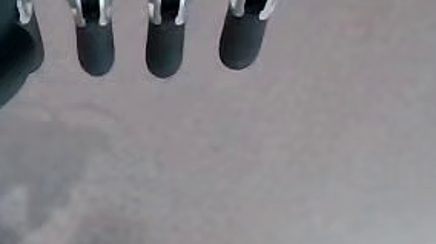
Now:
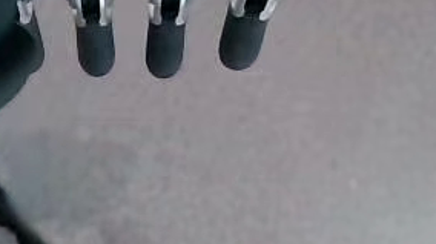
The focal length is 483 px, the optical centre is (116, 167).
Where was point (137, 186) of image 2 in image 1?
[116, 190]
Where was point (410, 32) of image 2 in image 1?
[390, 58]
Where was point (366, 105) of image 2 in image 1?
[342, 125]
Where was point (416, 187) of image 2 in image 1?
[381, 209]
